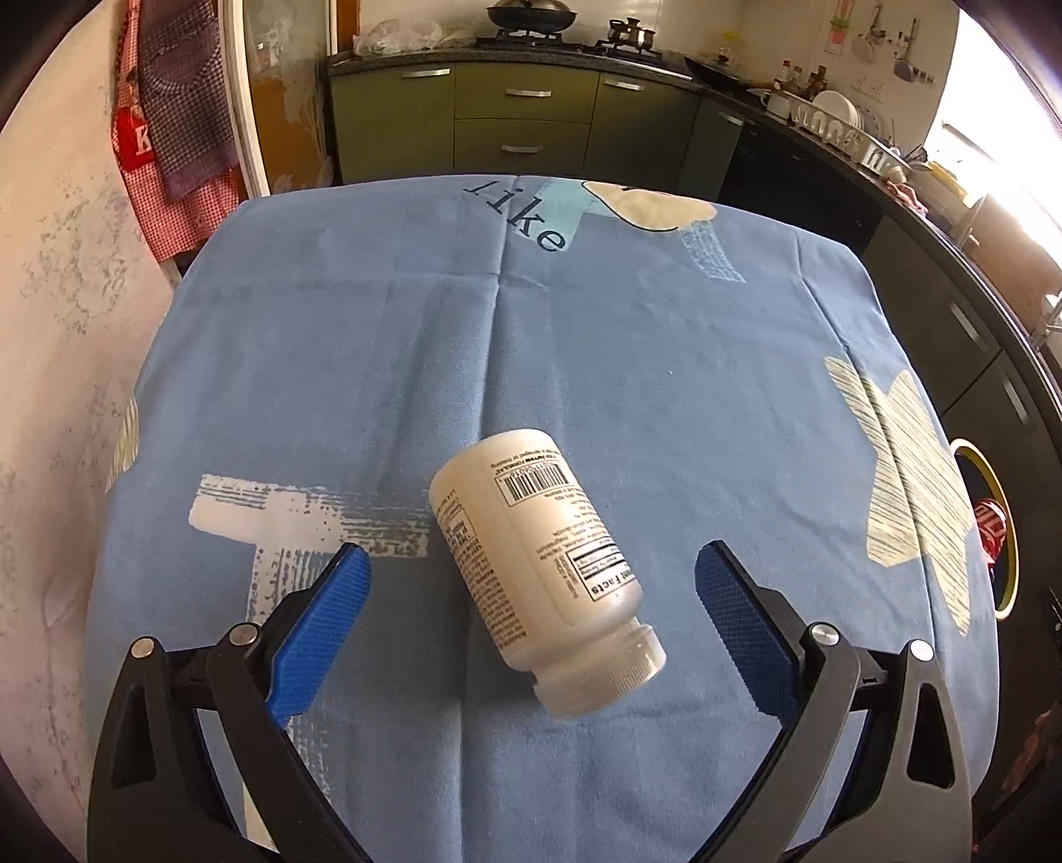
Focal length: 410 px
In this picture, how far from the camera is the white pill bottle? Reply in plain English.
The distance between the camera and the white pill bottle comes out to 97 mm.
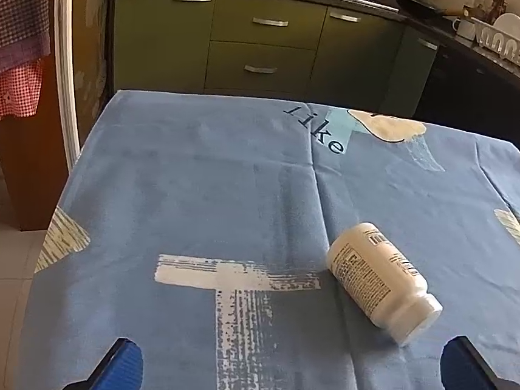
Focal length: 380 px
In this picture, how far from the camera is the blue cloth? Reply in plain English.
The distance between the camera and the blue cloth comes out to 351 mm.
